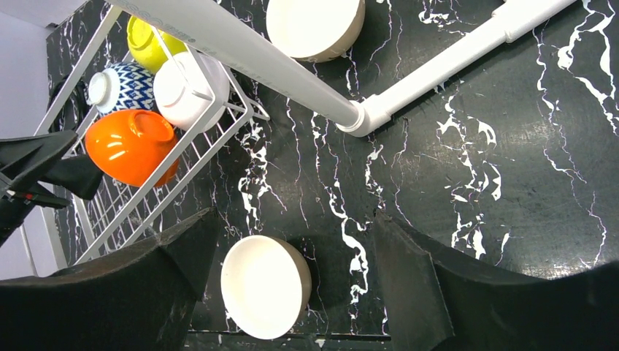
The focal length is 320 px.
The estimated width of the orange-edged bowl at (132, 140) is 8.6 centimetres.
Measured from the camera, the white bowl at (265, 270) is 40.5 centimetres away.
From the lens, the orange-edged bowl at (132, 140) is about 38.2 centimetres away.
